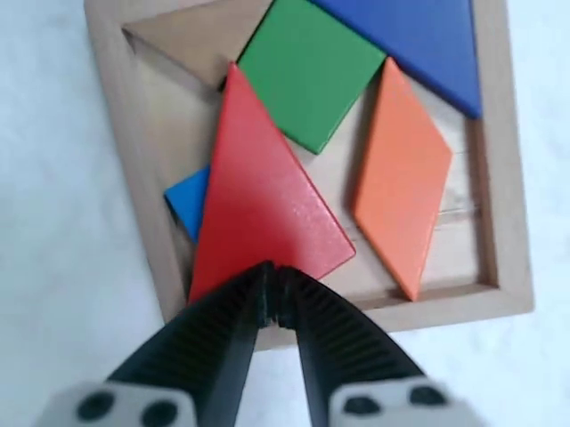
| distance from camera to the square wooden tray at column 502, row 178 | 12.9 centimeters |
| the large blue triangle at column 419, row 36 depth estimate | 12.0 centimeters |
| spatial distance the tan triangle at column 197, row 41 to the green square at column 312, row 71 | 3.8 centimeters |
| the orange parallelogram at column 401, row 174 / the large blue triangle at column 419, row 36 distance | 4.1 centimeters |
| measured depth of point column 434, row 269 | 14.0 centimeters |
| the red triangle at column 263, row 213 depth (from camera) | 12.9 centimeters |
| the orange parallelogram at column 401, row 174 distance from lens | 12.7 centimeters |
